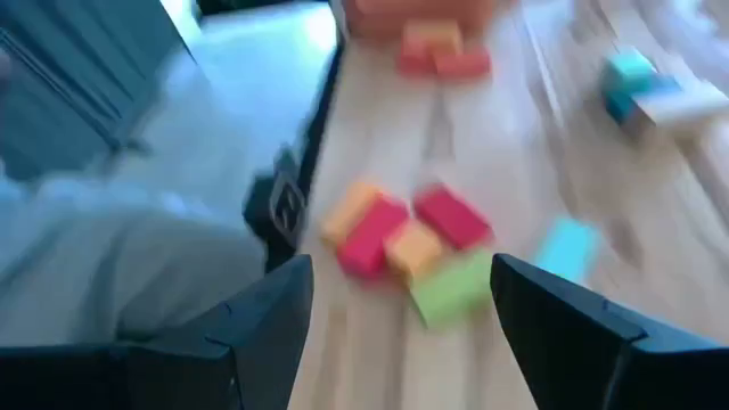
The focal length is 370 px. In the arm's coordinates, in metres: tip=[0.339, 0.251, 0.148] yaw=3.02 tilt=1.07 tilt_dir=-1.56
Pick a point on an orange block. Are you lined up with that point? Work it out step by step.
Orange block: pixel (414, 246)
Spot straight below the gripper: (446, 396)
Offset right in the image ≈ -0.010 m
Offset up in the image ≈ 0.088 m
Image right, in the arm's axes = (cos(yaw), sin(yaw)) = (cos(3.02), sin(3.02)) = (-0.993, 0.121)
Image up, in the arm's axes = (-sin(yaw), cos(yaw)) = (-0.121, -0.993)
Move = offset right × image right + offset up × image up = -0.010 × (-0.993, 0.121) + 0.088 × (-0.121, -0.993) = (-0.001, -0.089) m
Goal = tip + move = (0.339, 0.251) + (-0.001, -0.089) = (0.338, 0.162) m
Length of the move = √((-0.001)² + (-0.089)²) = 0.089 m
Lined up (within 0.02 m)? 0.089 ≥ 0.02, so no
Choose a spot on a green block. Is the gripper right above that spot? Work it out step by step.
Green block: pixel (447, 295)
Spot straight below the gripper: (446, 396)
Offset right in the image ≈ 0.008 m
Offset up in the image ≈ 0.057 m
Image right, in the arm's axes = (cos(yaw), sin(yaw)) = (cos(3.02), sin(3.02)) = (-0.993, 0.121)
Image up, in the arm's axes = (-sin(yaw), cos(yaw)) = (-0.121, -0.993)
Move = offset right × image right + offset up × image up = 0.008 × (-0.993, 0.121) + 0.057 × (-0.121, -0.993) = (-0.015, -0.056) m
Goal = tip + move = (0.339, 0.251) + (-0.015, -0.056) = (0.324, 0.195) m
Length of the move = √((-0.015)² + (-0.056)²) = 0.058 m
Lined up (within 0.02 m)? 0.058 ≥ 0.02, so no
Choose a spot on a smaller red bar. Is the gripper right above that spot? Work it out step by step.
Smaller red bar: pixel (360, 252)
Spot straight below the gripper: (446, 396)
Offset right in the image ≈ -0.048 m
Offset up in the image ≈ 0.088 m
Image right, in the arm's axes = (cos(yaw), sin(yaw)) = (cos(3.02), sin(3.02)) = (-0.993, 0.121)
Image up, in the arm's axes = (-sin(yaw), cos(yaw)) = (-0.121, -0.993)
Move = offset right × image right + offset up × image up = -0.048 × (-0.993, 0.121) + 0.088 × (-0.121, -0.993) = (0.037, -0.093) m
Goal = tip + move = (0.339, 0.251) + (0.037, -0.093) = (0.376, 0.158) m
Length of the move = √(0.037² + (-0.093)²) = 0.100 m
Lined up (within 0.02 m)? 0.100 ≥ 0.02, so no
